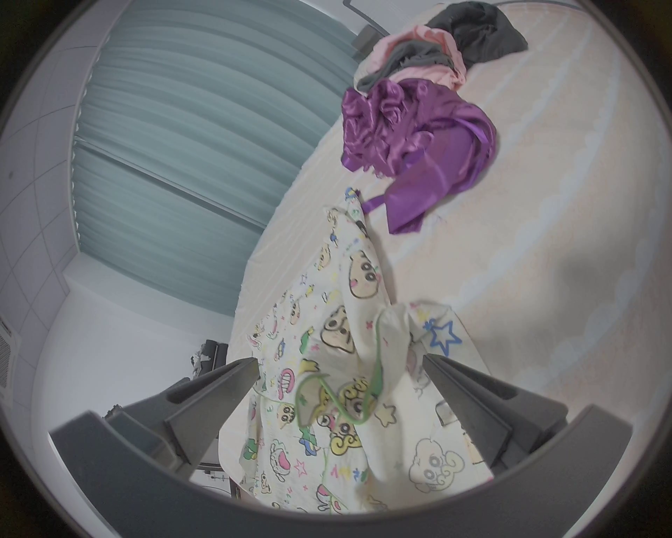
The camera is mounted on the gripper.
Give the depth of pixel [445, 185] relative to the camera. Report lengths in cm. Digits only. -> 13.5
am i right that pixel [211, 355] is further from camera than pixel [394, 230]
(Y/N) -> Y.
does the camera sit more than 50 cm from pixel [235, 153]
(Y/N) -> Y.
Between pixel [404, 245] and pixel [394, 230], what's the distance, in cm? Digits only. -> 2.2
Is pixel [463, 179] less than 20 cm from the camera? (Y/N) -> Y.
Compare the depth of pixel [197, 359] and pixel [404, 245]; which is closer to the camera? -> pixel [404, 245]
